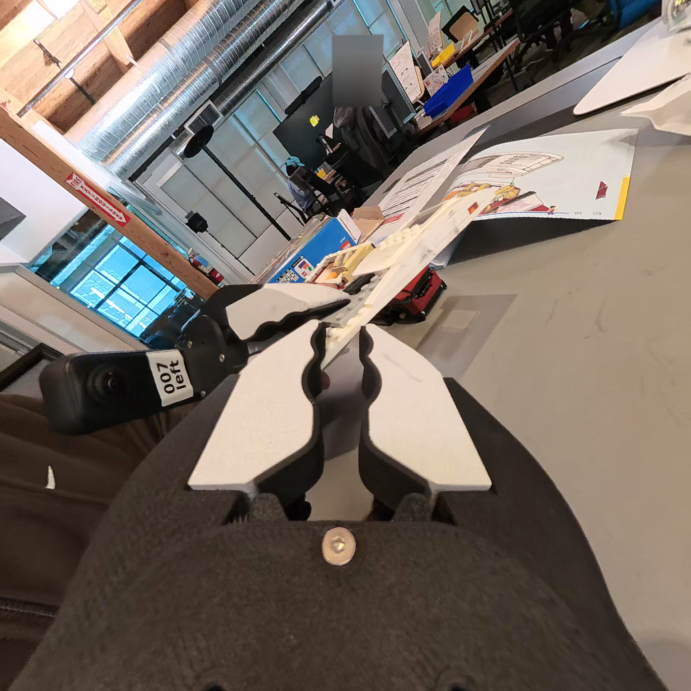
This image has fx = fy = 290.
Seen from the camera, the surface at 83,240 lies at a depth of 396.6 centimeters.
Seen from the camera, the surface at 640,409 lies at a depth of 12.9 centimeters.
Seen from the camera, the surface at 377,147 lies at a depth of 204.1 centimeters.
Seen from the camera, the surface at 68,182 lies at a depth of 227.5 centimeters.
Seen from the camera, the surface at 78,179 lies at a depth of 228.3 centimeters.
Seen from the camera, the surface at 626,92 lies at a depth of 28.9 centimeters.
